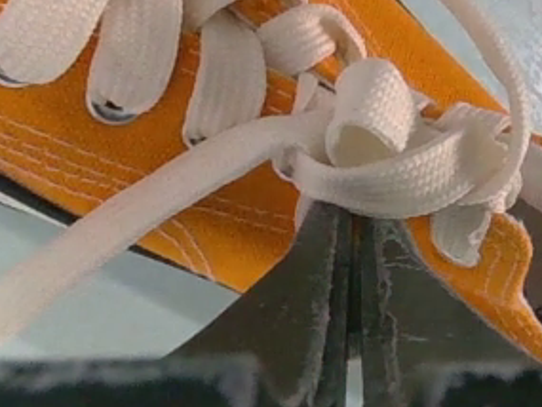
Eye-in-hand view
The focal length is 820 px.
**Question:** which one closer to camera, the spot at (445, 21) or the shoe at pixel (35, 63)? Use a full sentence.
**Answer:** Between the spot at (445, 21) and the shoe at pixel (35, 63), the one closer to the camera is the shoe at pixel (35, 63).

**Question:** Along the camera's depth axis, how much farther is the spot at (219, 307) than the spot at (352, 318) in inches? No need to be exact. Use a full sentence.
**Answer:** Along the optical axis, the spot at (219, 307) is offset behind the spot at (352, 318) by 4 inches.

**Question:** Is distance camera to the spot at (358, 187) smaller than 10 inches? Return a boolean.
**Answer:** True

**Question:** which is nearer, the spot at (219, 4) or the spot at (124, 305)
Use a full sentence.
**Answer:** Comparing the spot at (219, 4) with the spot at (124, 305), the nearer to the camera is the spot at (219, 4).

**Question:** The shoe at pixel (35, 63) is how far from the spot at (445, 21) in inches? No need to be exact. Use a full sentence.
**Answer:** The shoe at pixel (35, 63) lies at a distance from the spot at (445, 21) of about 5 inches.

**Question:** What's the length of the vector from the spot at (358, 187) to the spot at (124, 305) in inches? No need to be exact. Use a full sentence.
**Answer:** The actual distance between the spot at (358, 187) and the spot at (124, 305) is close to 3 inches.

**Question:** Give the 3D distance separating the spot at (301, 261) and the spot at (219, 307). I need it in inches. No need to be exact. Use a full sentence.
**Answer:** The real-world distance between the spot at (301, 261) and the spot at (219, 307) is approximately 4 inches.

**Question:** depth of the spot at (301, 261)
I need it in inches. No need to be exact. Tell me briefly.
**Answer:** The spot at (301, 261) is at a depth of 4 inches.

